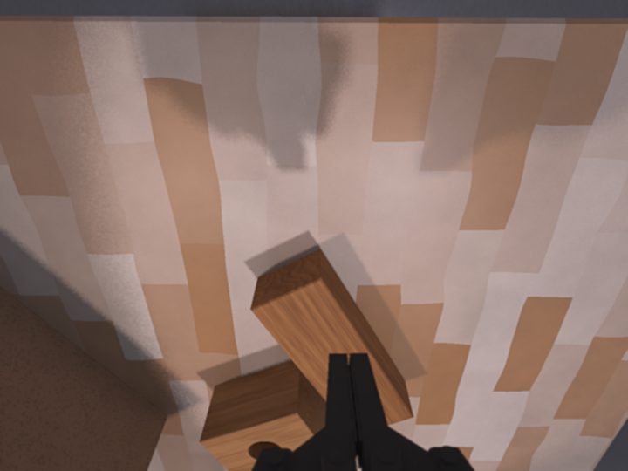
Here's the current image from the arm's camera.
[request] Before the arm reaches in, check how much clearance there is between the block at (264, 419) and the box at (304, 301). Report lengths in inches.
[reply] 0.5
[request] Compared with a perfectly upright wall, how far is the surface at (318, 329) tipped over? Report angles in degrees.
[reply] 90
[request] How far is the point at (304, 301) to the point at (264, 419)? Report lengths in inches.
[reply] 3.5
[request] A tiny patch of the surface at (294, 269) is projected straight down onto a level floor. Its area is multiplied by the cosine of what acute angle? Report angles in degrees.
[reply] 90
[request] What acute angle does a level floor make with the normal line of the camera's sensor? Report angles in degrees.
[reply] 60
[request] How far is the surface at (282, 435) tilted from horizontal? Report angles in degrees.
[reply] 0
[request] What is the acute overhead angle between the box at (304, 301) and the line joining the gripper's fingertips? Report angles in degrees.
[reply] 62
